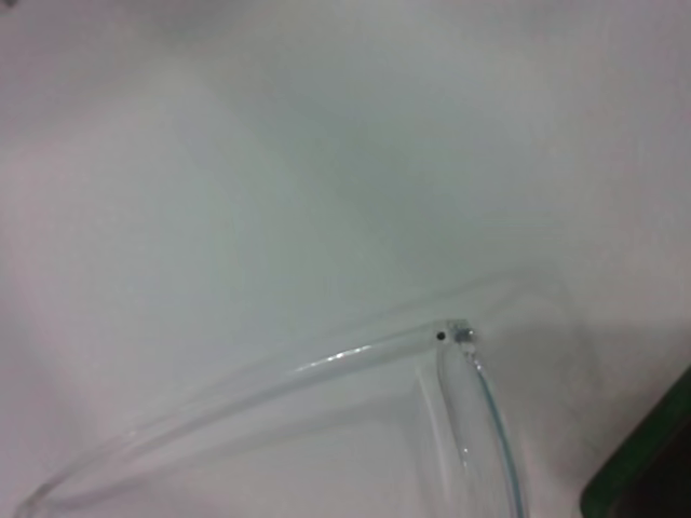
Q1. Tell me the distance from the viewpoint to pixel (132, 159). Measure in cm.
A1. 20.2 centimetres.

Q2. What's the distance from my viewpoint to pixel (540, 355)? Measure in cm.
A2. About 21.3 centimetres.

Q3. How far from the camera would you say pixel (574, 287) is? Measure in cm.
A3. About 21.1 centimetres.

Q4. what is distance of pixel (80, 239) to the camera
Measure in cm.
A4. I'd estimate 20.2 centimetres.

